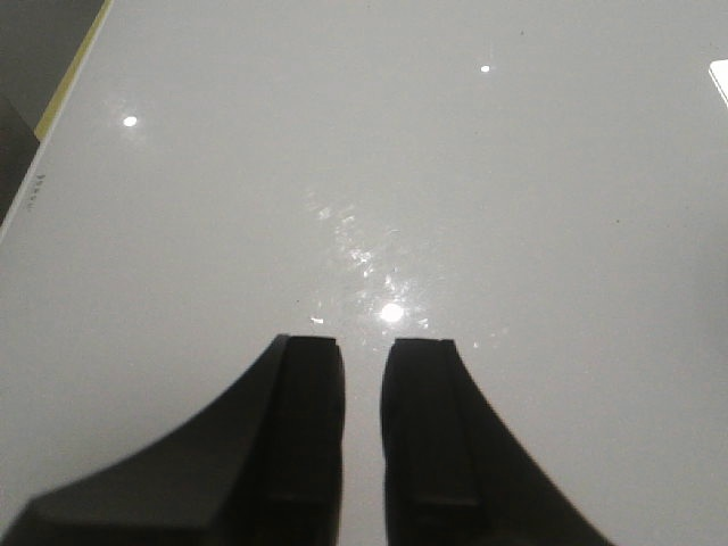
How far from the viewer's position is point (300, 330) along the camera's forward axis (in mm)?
379

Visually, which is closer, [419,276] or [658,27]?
[419,276]

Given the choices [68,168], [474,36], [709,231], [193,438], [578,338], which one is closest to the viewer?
[193,438]

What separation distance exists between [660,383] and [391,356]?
278mm

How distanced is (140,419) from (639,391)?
303 mm

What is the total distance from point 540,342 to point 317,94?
314 mm

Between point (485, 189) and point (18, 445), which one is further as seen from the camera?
point (485, 189)

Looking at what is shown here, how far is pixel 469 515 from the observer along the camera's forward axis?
6.9 cm

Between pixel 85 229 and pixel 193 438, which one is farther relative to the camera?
pixel 85 229

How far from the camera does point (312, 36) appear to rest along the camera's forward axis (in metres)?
0.589

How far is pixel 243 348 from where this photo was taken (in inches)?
14.83

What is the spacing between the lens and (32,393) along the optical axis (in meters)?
0.378

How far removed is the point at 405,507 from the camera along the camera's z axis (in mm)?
72

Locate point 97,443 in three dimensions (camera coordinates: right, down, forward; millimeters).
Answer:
(-167, 122, 351)

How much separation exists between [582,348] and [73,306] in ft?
1.176

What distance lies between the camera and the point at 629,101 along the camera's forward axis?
1.528 feet

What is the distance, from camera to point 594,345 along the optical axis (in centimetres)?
34.4

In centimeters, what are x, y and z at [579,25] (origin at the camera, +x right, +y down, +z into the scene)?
(20.4, -21.2, 53.6)

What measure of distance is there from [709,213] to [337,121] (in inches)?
11.86

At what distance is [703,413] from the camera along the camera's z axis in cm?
31.2

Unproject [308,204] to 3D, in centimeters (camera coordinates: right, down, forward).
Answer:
(-4.5, -3.5, 44.7)

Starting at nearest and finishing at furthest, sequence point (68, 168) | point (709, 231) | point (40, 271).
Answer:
point (709, 231) < point (40, 271) < point (68, 168)

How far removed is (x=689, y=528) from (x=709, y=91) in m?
0.344
